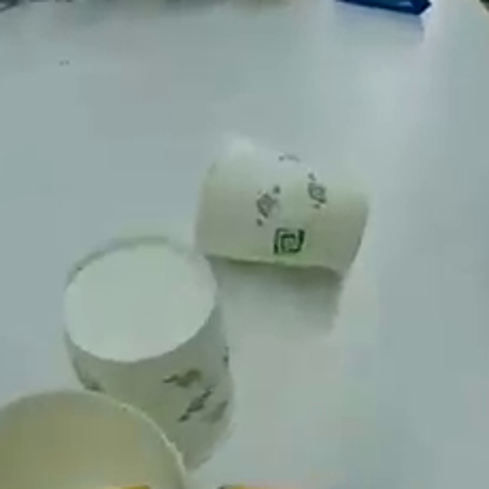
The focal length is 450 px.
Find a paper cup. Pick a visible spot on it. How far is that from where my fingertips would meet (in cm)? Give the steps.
Where the fingertips would meet: at (172, 450), depth ≈ 12.4 cm
Paper cup: at (141, 298), depth ≈ 14.6 cm
Ahead = object depth - fingertip depth = 14.6 - 12.4 = 2.2 cm
Right of the fingertips ≈ -1.1 cm
Down from the fingertips ≈ -4.3 cm
Straight-line distance = √(ahead² + right² + down²) = √(2.2² + (-1.1)² + (-4.3)²) = 5.0 cm
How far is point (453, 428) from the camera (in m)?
0.18
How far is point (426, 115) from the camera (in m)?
0.38
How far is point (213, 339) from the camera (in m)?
0.15
